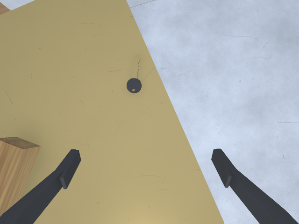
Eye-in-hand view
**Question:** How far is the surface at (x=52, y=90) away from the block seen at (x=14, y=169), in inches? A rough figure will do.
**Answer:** ~4 inches

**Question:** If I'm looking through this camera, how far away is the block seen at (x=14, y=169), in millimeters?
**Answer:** ~185 millimeters

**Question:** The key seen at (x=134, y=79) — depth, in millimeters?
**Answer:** ~213 millimeters

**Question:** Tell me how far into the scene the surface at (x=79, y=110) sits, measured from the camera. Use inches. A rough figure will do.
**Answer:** ~9 inches

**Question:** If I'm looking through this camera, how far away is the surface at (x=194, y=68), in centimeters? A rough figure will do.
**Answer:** ~22 centimeters

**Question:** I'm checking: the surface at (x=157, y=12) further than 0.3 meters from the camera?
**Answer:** no

